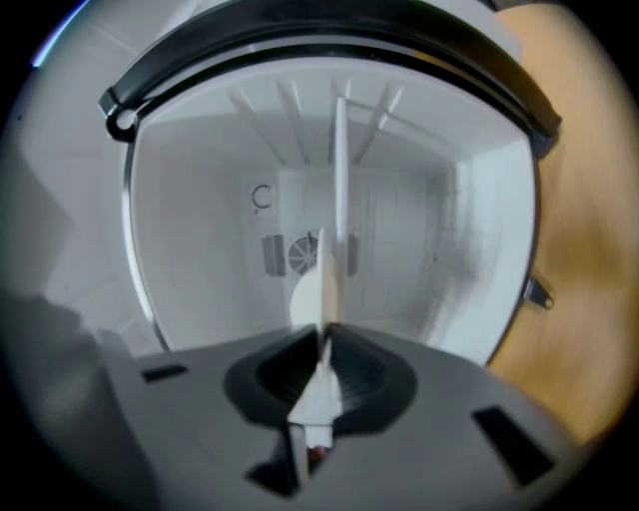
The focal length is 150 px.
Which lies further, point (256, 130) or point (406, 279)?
point (406, 279)

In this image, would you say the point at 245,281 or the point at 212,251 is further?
the point at 245,281

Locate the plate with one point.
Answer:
(318, 280)

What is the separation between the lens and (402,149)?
0.160 m

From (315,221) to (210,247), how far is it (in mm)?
178

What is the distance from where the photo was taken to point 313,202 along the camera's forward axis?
266 mm

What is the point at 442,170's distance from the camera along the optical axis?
0.197m

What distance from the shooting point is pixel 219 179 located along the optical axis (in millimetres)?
190

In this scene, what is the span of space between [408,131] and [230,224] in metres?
0.285

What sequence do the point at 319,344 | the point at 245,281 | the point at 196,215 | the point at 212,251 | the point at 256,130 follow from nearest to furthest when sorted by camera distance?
1. the point at 319,344
2. the point at 256,130
3. the point at 196,215
4. the point at 212,251
5. the point at 245,281

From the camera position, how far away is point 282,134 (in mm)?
137

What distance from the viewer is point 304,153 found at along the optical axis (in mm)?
192

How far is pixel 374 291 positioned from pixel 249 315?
0.265 m

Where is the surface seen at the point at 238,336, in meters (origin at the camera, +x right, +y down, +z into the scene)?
(-0.151, 0.153, 0.230)

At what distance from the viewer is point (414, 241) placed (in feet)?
0.888

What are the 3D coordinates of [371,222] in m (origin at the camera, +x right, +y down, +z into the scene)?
(0.093, -0.056, 0.267)

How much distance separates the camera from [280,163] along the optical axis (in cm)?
22.2

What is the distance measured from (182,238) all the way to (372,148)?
26.2cm
